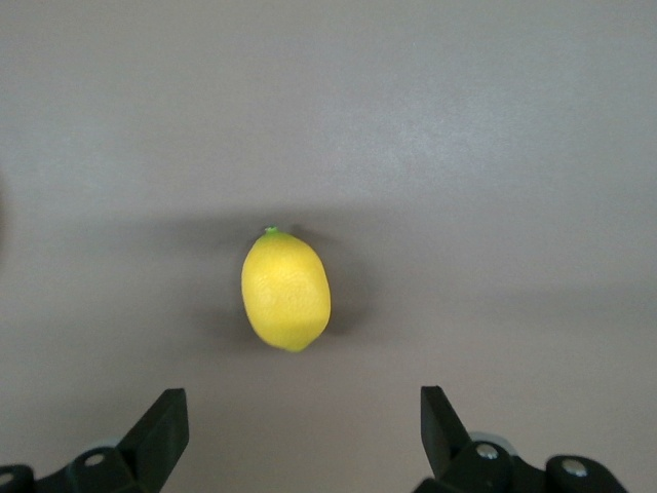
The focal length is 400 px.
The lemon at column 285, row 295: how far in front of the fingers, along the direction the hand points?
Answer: 10.4 cm.
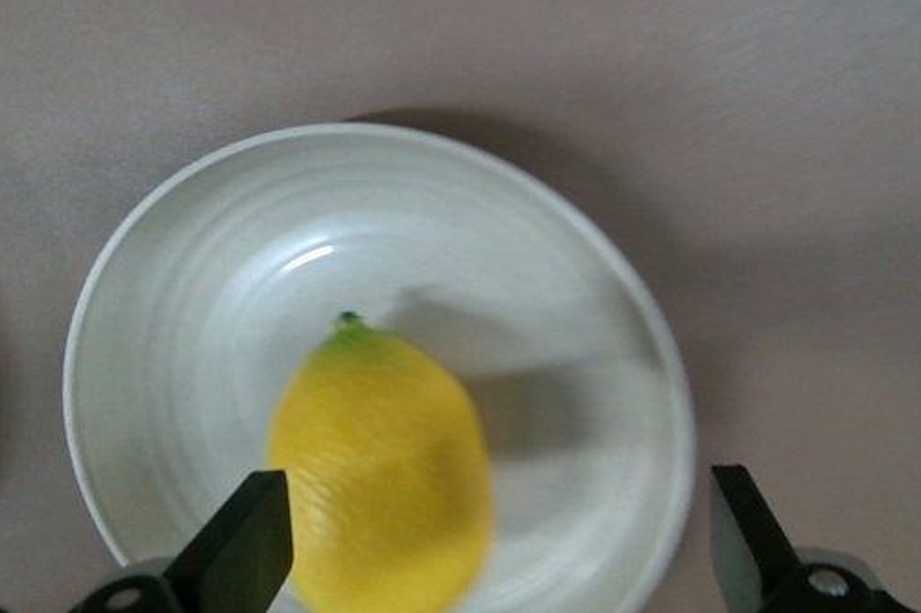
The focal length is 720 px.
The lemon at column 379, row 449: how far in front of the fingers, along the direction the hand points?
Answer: 1.5 cm.
